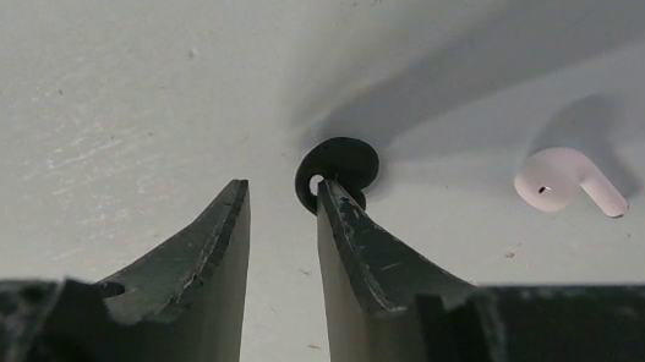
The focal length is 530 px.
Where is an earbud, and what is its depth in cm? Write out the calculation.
Pixel: (557, 170)
Opposite edges: (517, 176), (611, 184)
Apparent size = sqrt((611 - 517)^2 + (184 - 176)^2) = 94 px
True size ≈ 2.5 cm
Distance from the camera = focal length * true size / apparent size = 530 * 2.5 / 94 = 14.1 cm
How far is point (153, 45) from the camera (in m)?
0.152
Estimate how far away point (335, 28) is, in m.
0.139
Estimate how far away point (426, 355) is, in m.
0.044
